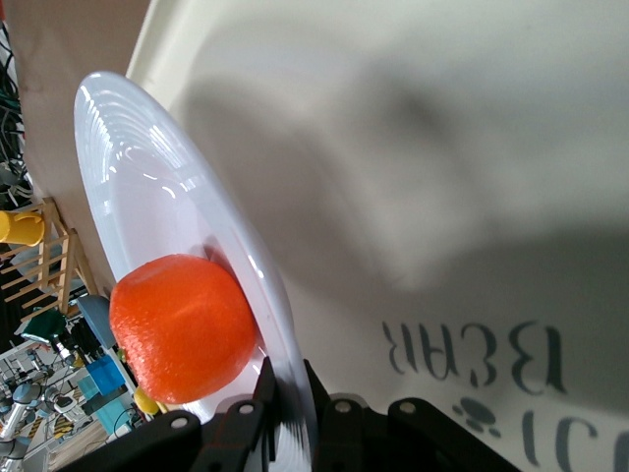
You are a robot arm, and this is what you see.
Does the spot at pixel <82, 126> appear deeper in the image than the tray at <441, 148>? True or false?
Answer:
True.
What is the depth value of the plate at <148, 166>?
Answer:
Maybe 185 mm.
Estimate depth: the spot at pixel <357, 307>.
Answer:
About 190 mm.
